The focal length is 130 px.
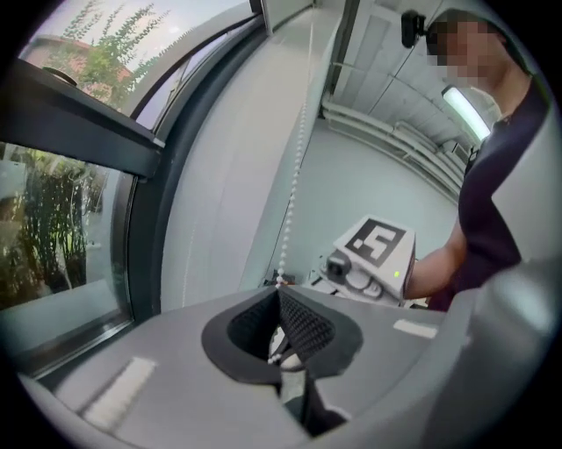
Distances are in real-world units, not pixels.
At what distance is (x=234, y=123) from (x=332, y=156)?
5.840 feet

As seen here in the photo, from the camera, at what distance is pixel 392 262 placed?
92 mm

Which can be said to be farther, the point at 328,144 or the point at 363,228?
the point at 328,144

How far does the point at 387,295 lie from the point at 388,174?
92.73 inches

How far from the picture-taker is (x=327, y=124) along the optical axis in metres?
1.63

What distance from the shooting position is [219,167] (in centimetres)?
26.2

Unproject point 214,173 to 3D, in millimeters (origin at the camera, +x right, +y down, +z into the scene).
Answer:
(-136, -106, 263)

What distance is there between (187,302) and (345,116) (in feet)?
7.59

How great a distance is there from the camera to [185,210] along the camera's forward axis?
27.3 centimetres

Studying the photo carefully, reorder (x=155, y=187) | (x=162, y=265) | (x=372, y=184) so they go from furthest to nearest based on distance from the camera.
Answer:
(x=372, y=184) > (x=162, y=265) > (x=155, y=187)

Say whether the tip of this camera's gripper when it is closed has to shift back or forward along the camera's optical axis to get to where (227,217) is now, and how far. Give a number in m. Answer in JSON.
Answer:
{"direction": "forward", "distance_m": 0.152}

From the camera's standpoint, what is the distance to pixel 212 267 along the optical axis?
0.27 metres

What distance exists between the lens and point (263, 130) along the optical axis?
0.815 ft

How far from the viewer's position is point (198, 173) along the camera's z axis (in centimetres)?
26.7

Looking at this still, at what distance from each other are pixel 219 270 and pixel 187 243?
10.1 cm

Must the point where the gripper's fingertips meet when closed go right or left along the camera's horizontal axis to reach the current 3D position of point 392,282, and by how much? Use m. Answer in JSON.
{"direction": "right", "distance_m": 0.087}

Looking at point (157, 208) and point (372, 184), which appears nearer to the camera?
point (157, 208)

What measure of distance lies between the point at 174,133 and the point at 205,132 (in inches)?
2.93

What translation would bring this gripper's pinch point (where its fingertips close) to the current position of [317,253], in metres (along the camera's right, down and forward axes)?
(0.499, 0.353, 1.506)

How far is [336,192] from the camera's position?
1.65 metres

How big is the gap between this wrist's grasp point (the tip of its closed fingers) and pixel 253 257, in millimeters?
188

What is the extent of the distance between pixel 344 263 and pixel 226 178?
0.26 m

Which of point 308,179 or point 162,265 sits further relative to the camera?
point 308,179

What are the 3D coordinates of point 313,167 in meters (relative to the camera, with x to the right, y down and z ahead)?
(0.475, -0.723, 1.663)

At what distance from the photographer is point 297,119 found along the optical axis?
244 millimetres

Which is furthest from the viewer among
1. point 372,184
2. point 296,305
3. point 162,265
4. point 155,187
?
point 372,184

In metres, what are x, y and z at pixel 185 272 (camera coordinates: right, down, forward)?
(-0.229, 0.126, 0.281)
